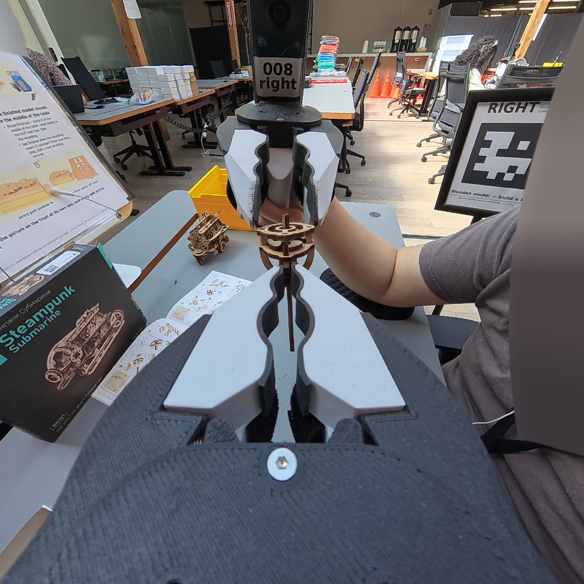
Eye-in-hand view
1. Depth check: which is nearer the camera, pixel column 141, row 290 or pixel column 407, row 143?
Pixel column 141, row 290, I think.
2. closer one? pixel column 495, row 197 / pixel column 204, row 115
Pixel column 495, row 197.
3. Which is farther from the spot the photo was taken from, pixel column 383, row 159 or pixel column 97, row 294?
Pixel column 383, row 159 is further.
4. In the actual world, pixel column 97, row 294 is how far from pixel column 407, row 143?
Close to 4.8 m.
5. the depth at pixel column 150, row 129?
That's 2.8 m.
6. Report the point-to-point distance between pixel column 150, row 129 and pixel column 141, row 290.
Roughly 3.2 m in a straight line.
